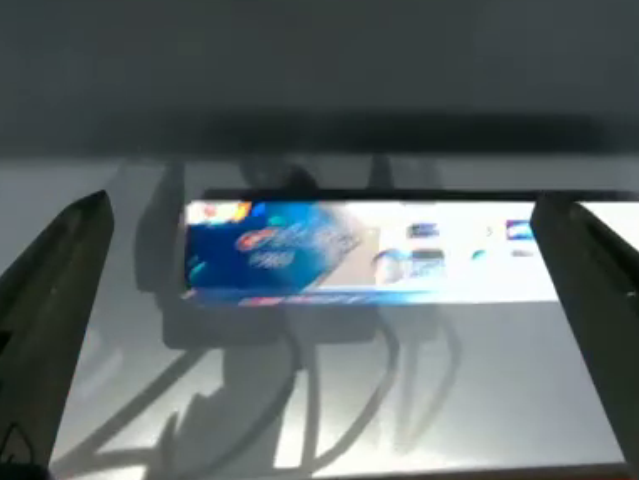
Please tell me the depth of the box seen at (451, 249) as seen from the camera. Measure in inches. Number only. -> 7.7
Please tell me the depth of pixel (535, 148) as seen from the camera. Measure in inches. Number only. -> 9.8
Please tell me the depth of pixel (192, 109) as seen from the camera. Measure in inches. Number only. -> 9.2
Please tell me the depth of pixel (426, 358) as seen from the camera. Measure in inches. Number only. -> 8.8
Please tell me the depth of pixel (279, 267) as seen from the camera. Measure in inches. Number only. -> 7.4
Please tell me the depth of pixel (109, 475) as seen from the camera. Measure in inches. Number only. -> 7.9
